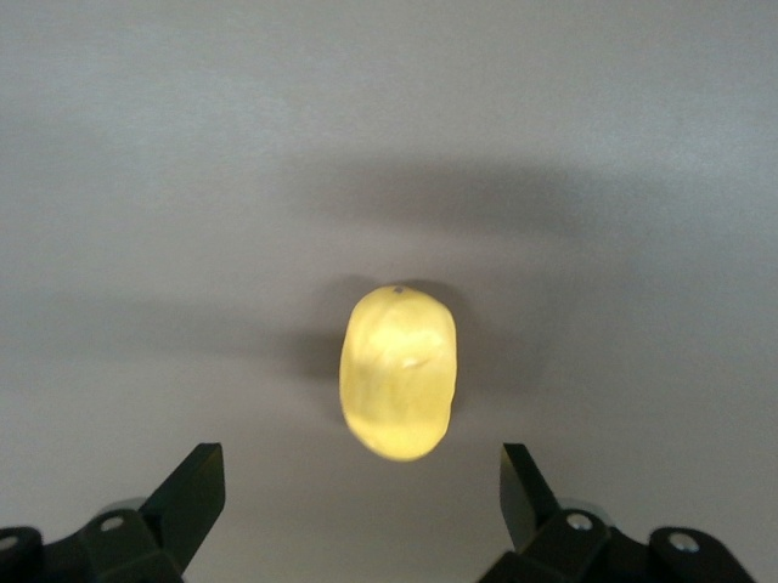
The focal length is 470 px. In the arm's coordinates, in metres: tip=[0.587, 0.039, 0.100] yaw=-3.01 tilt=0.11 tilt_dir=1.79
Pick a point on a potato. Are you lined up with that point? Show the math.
Potato: pixel (398, 371)
Going straight down, the gripper lands at: (369, 409)
Error right in the picture ≈ 0.014 m
Error up in the picture ≈ 0.020 m
Picture right, in the arm's axes = (cos(yaw), sin(yaw)) = (cos(-3.01), sin(-3.01)) = (-0.991, -0.131)
Picture up, in the arm's axes = (-sin(yaw), cos(yaw)) = (0.131, -0.991)
Move = error right × picture right + error up × picture up = 0.014 × (-0.991, -0.131) + 0.020 × (0.131, -0.991) = (-0.011, -0.022) m
Target = tip + move = (0.587, 0.039) + (-0.011, -0.022) = (0.576, 0.017) m
Length of the move = √((-0.011)² + (-0.022)²) = 0.025 m
Lined up (within 0.02 m)? 0.025 ≥ 0.02, so no
